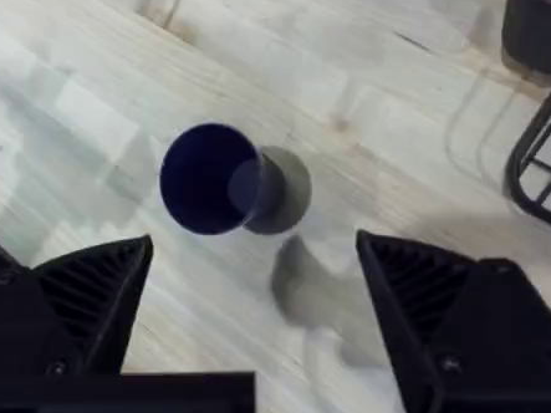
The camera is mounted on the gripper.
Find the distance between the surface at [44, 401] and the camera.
Roughly 10.4 cm
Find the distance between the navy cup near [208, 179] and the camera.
Roughly 37.6 cm
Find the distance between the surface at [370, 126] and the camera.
Roughly 38.0 cm
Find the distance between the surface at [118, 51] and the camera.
Roughly 44.7 cm
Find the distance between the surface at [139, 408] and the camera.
Roughly 10.2 cm
